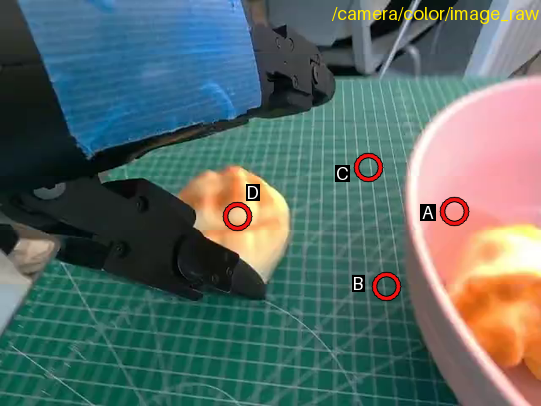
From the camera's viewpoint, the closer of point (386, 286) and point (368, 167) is point (386, 286).
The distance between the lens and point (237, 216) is 17.4 cm.
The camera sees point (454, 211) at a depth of 17.7 cm.
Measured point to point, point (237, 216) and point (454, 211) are 11.6 cm apart.
